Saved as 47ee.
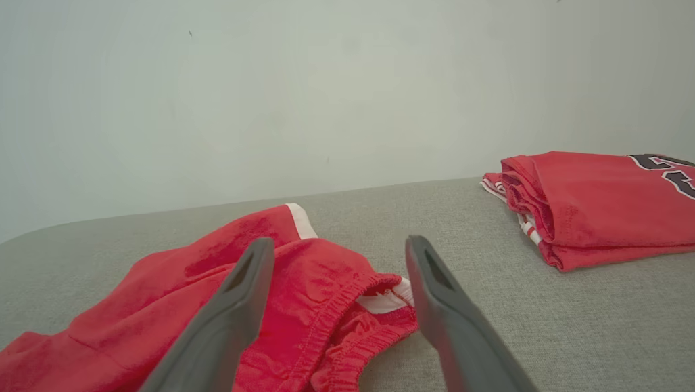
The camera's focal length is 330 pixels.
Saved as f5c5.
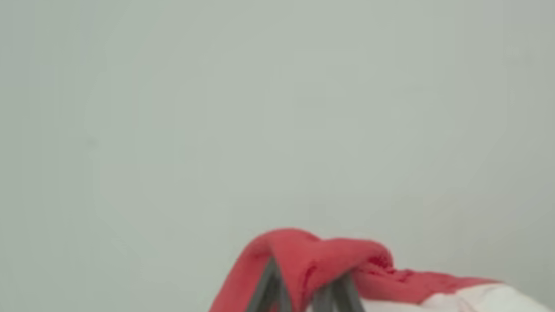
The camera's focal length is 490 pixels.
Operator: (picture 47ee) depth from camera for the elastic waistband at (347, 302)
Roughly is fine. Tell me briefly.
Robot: Close to 191 millimeters.
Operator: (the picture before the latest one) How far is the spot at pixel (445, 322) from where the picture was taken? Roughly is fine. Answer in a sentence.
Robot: I'd estimate 74 millimeters.
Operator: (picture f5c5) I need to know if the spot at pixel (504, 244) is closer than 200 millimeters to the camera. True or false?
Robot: False
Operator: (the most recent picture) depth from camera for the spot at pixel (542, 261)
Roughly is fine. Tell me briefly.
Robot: 392 millimeters.
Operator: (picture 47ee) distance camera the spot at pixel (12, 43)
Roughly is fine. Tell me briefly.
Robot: Maybe 620 millimeters.
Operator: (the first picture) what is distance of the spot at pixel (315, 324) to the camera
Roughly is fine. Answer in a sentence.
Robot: It's about 190 millimeters away.
